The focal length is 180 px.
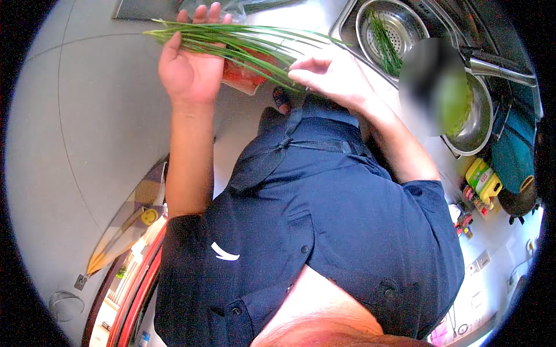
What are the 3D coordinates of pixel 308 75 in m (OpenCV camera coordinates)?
(0.047, -0.126, 0.233)

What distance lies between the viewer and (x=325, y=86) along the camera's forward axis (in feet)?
0.75

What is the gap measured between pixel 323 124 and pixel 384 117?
0.11m

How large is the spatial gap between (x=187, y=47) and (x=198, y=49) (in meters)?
0.02

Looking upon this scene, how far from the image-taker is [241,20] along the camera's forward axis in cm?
27.3

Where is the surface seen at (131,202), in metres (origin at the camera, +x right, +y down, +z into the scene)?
(-0.531, 0.148, 0.480)

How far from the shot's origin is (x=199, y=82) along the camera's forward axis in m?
0.21

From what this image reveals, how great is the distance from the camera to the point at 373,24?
0.45 meters

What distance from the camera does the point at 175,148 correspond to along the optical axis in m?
0.25

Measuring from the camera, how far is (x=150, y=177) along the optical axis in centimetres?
57.0

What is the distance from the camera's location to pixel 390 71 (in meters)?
0.53

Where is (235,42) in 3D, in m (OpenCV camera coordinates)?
(-0.061, -0.180, 0.216)

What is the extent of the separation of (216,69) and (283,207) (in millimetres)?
215

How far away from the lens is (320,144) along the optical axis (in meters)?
0.27

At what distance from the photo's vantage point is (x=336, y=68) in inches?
8.78
